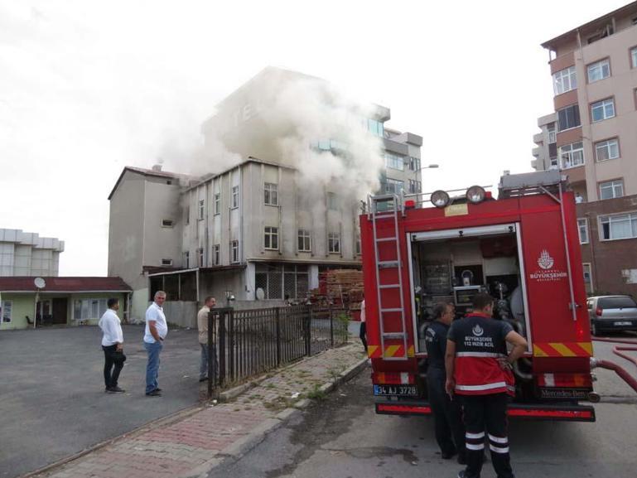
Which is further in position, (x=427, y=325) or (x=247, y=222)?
(x=247, y=222)

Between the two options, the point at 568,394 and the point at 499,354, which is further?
the point at 568,394

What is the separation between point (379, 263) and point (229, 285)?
71.7 ft

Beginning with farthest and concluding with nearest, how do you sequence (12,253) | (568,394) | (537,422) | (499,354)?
(12,253) → (537,422) → (568,394) → (499,354)

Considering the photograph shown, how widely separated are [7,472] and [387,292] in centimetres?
403

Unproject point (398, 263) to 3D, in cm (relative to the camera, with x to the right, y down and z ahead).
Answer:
(90, 27, 496)

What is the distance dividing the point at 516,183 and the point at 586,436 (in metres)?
2.89

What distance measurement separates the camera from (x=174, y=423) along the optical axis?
5.40 m

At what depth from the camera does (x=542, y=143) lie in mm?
45480

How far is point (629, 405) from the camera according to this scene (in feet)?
19.8

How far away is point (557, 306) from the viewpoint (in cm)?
437

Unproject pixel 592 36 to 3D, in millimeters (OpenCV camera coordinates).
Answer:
(17341, -12786, 28094)

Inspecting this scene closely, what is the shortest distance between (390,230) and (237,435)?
285 centimetres

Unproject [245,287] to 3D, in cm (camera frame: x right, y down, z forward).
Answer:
(-402, 269, 2450)

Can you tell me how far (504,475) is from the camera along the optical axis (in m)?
3.51

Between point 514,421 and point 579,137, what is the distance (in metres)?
26.7

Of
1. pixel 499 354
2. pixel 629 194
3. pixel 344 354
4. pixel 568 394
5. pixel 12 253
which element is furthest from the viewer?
pixel 12 253

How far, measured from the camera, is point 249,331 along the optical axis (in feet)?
25.1

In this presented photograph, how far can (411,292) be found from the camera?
16.2ft

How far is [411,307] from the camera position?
4925 millimetres

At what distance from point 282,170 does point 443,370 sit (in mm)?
23125

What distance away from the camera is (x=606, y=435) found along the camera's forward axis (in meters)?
4.82

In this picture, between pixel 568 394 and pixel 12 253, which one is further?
pixel 12 253
